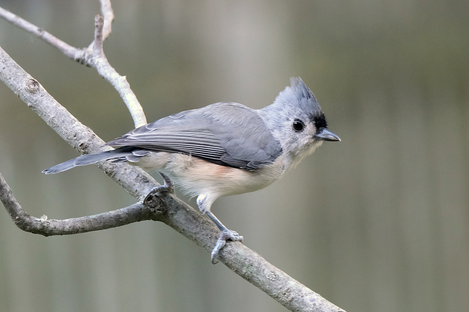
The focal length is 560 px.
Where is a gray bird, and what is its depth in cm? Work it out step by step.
Position in the image: (222, 148)
Opposite edges: (42, 171), (337, 136)
Apparent size = √((337 - 42)² + (171 - 136)²) = 297 px
Actual size ≈ 13.8 cm
Distance = focal length · actual size / apparent size = 560 · 13.8 / 297 = 26.0 cm
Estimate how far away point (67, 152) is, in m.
0.347
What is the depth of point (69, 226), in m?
0.210
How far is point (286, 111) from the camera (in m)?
0.272
